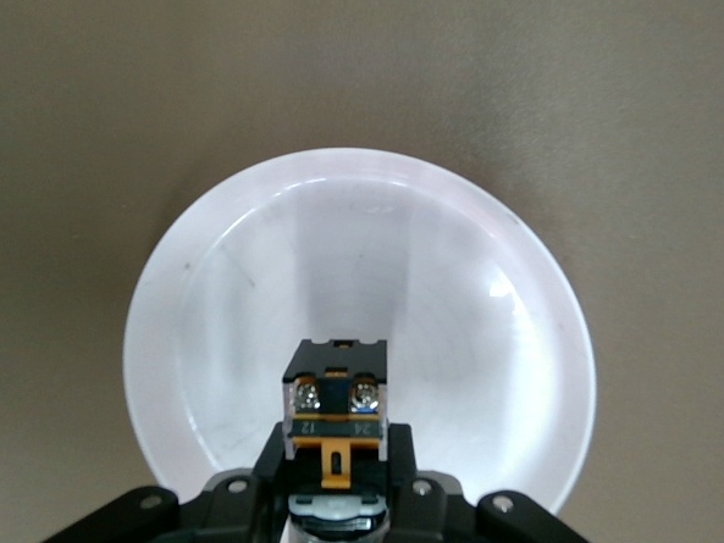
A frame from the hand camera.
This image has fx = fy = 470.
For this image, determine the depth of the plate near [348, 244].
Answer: 0.182 m
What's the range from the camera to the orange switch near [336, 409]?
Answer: 0.125 m
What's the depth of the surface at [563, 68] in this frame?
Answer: 0.167 m
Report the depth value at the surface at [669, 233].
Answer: 0.170 m
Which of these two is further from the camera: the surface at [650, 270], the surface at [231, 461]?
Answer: the surface at [231, 461]
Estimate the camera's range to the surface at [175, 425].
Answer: 0.206 m
